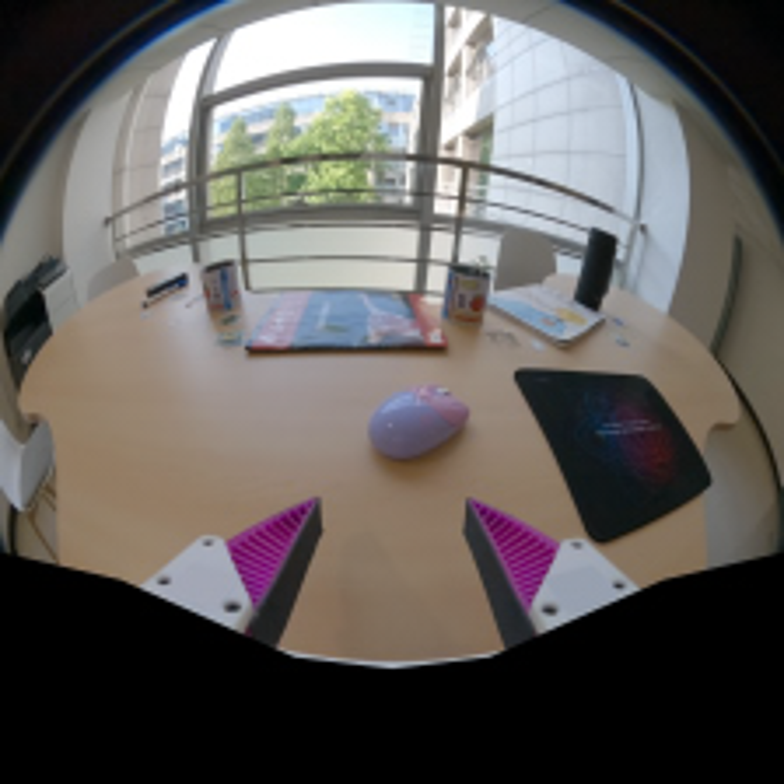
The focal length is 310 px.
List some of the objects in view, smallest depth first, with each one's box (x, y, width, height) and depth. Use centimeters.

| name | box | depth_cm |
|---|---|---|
| black mouse pad | [514, 368, 196, 174] | 25.6 |
| purple computer mouse | [368, 385, 101, 73] | 26.1 |
| printed cup | [444, 266, 46, 56] | 43.4 |
| printed cup | [203, 259, 39, 53] | 46.8 |
| white booklet | [490, 284, 112, 62] | 53.7 |
| black cylindrical speaker | [574, 228, 42, 84] | 55.7 |
| white chair | [494, 228, 62, 62] | 124.2 |

